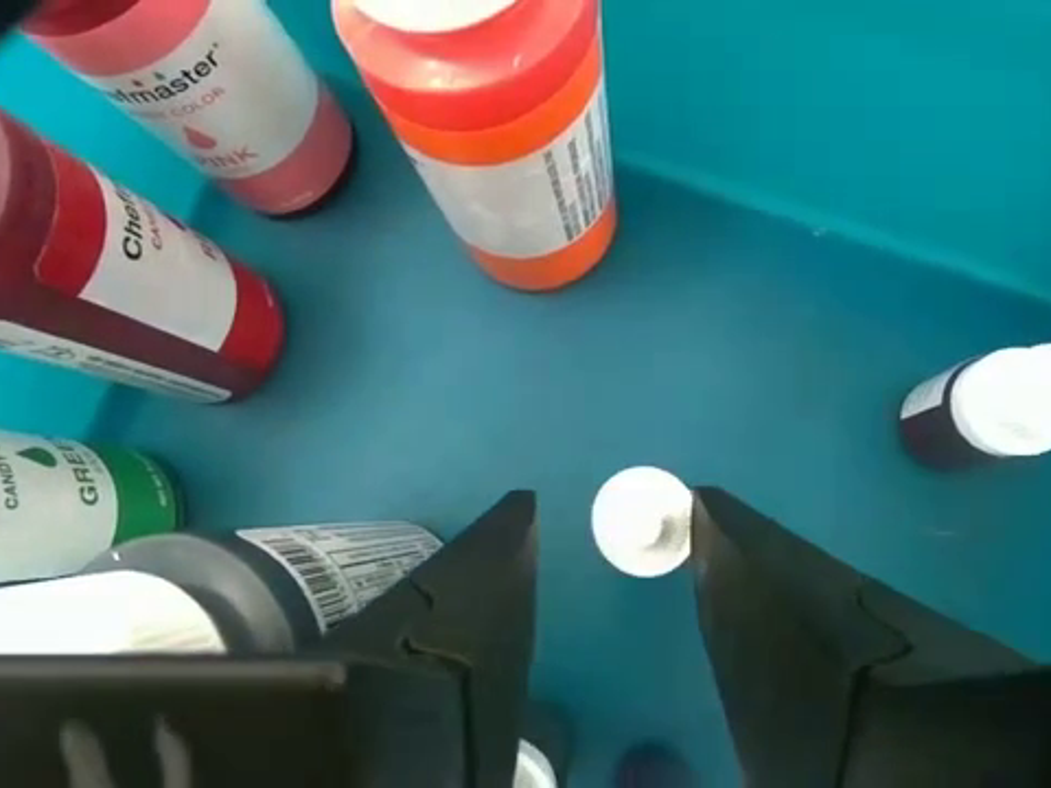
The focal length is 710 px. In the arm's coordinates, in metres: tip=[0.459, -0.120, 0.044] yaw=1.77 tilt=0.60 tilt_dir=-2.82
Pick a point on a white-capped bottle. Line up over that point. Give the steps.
White-capped bottle: at (640, 526)
Spot straight below the gripper: (620, 526)
Gap right in the picture: about 0.003 m
Gap up in the picture: about -0.001 m
Picture right, in the arm's axes = (cos(yaw), sin(yaw)) = (cos(1.77), sin(1.77)) = (-0.198, 0.980)
Picture up, in the arm's axes = (-sin(yaw), cos(yaw)) = (-0.980, -0.198)
Move = gap right * picture right + gap up * picture up = 0.003 * (-0.198, 0.980) + (-0.001) * (-0.980, -0.198) = (0.000, 0.003) m
Target = tip + move = (0.459, -0.120) + (0.000, 0.003) = (0.459, -0.117) m
Length of the move = sqrt(0.000^2 + 0.003^2) = 0.003 m
Lined up to begin with (within 0.02 m)? 0.003 < 0.02, so yes
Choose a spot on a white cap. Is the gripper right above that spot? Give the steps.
White cap: at (999, 410)
Spot straight below the gripper: (620, 526)
Gap right in the picture: about 0.063 m
Gap up in the picture: about 0.019 m
Picture right, in the arm's axes = (cos(yaw), sin(yaw)) = (cos(1.77), sin(1.77)) = (-0.198, 0.980)
Picture up, in the arm's axes = (-sin(yaw), cos(yaw)) = (-0.980, -0.198)
Move = gap right * picture right + gap up * picture up = 0.063 * (-0.198, 0.980) + 0.019 * (-0.980, -0.198) = (-0.031, 0.058) m
Target = tip + move = (0.459, -0.120) + (-0.031, 0.058) = (0.428, -0.062) m
Length of the move = sqrt((-0.031)^2 + 0.058^2) = 0.066 m
Lined up (within 0.02 m)? 0.066 >= 0.02, so no
